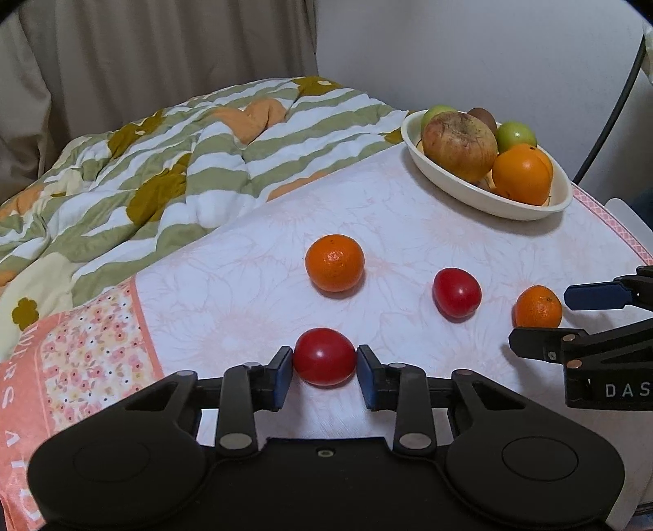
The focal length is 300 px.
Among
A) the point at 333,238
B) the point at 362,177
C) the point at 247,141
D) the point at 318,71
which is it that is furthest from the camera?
the point at 318,71

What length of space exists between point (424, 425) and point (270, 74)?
1.528m

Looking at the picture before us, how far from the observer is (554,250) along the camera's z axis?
227 millimetres

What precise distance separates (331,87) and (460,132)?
86.8 centimetres

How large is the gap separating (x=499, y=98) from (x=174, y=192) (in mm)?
855

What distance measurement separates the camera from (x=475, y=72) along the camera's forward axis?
2.091 ft

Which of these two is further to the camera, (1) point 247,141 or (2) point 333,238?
(1) point 247,141

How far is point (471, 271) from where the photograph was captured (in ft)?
0.696

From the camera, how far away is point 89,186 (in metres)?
0.625

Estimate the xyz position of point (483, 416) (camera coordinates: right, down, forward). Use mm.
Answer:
(41, 34, 68)

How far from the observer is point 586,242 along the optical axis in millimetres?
236

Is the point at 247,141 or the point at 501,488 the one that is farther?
the point at 247,141

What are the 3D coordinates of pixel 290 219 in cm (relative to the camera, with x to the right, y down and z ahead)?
(-2.9, -5.2, 24.2)

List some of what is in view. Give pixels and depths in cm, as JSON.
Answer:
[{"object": "red tomato", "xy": [325, 356], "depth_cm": 14.4}, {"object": "tablecloth", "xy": [253, 311], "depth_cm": 19.3}]

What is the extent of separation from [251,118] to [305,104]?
182 mm

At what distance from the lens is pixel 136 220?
0.508 meters

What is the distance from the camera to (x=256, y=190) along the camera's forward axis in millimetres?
566

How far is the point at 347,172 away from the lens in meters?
0.290
